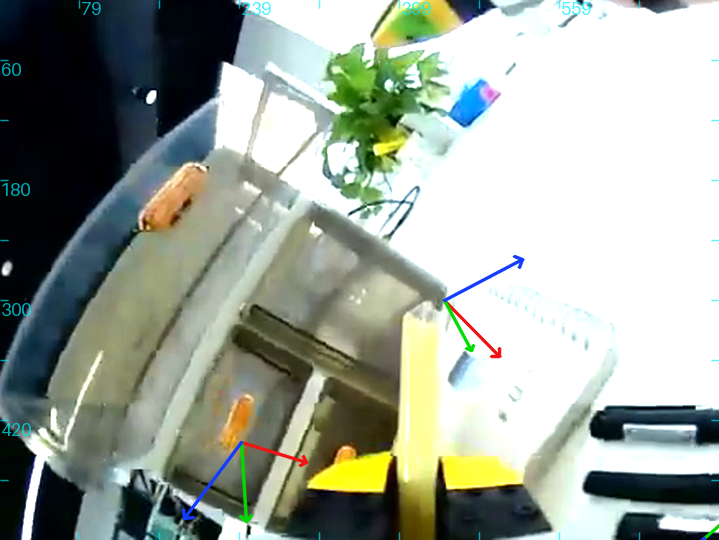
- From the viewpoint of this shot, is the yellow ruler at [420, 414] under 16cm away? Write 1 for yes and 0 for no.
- 1
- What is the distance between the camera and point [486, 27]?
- ~164.4cm
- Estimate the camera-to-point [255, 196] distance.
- ~14.5cm
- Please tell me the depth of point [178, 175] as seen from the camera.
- ~12.8cm
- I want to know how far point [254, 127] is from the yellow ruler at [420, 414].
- ~14.9cm
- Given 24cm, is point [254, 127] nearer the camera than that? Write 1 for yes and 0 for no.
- 1
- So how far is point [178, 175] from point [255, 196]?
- ~3.6cm
